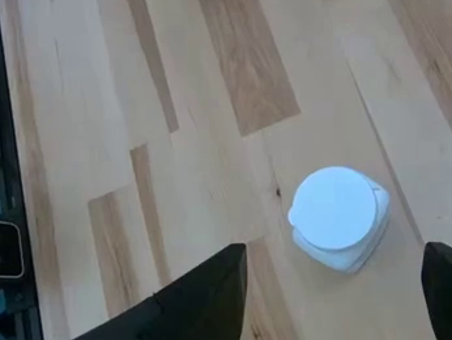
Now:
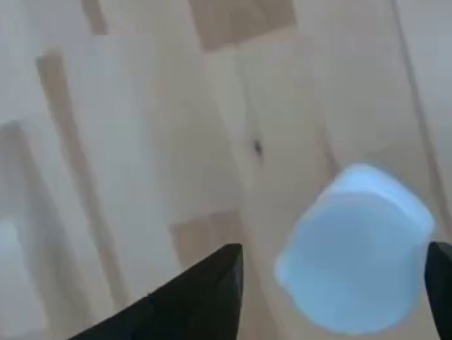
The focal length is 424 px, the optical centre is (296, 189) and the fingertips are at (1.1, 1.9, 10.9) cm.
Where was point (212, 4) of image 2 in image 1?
[246, 107]
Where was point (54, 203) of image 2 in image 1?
[131, 248]
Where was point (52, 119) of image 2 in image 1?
[137, 189]
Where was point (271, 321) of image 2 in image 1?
[291, 324]
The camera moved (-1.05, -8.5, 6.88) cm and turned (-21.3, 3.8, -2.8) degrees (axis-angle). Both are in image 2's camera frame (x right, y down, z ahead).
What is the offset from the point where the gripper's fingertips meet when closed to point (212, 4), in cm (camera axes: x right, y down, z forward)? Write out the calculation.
Match in image 1: (246, 107)
Lens distortion: small
Corrected for the turn = (246, 107) rotated by (21.3, -3.8, 2.8) degrees = (215, -84)
Parallax in y = -84 − 4 = -88 px
Pixels from centre = -84 − 189 = -273 px
Depth = (focal length × move down − pixels from centre × move ahead) ÷ parallax = (424 × (-8.5) − (-273) × 6.88) ÷ (-88) = (-3604 − (-1878.24)) ÷ (-88) = -1725.76 ÷ (-88) = 19.6 cm
Right of the camera = (x − centre x) × depth ÷ focal length = (212 − 296) × 19.6 ÷ 424 = -3.9 cm
Down from the camera = (y − centre y) × depth ÷ focal length = (4 − 189) × 19.6 ÷ 424 = -8.6 cm
From the fingertips = (right, down, depth) − fingertips = (-3.9, -8.6, 19.6) − (1.1, 1.9, 10.9) = (-5.0, -10.5, 8.7) cm
Would the fingertips close on that exact spot? no
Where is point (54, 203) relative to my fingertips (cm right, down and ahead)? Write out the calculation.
Match in image 1: (131, 248)
Lens distortion: small
Corrected for the turn = (131, 248) rotated by (21.3, -3.8, 2.8) degrees = (95, 78)
Parallax in y = 78 − 203 = -125 px
Pixels from centre = 78 − 189 = -111 px
Depth = (focal length × move down − pixels from centre × move ahead) ÷ parallax = (424 × (-8.5) − (-111) × 6.88) ÷ (-125) = (-3604 − (-763.68)) ÷ (-125) = -2840.32 ÷ (-125) = 22.7 cm
Right of the camera ≈ -13.1 cm
Down from the camera ≈ 0.7 cm
From the fingertips = (right, down, depth) − fingertips = (-13.1, 0.7, 22.7) − (1.1, 1.9, 10.9) = (-14.2, -1.2, 11.8) cm
Would the fingertips close on that exact spot? no
